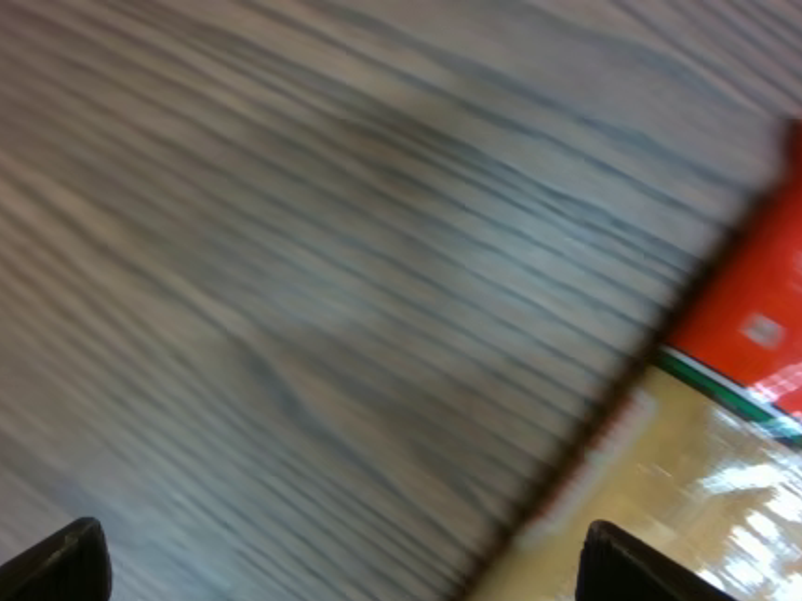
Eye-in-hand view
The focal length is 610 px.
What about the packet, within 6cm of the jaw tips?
No
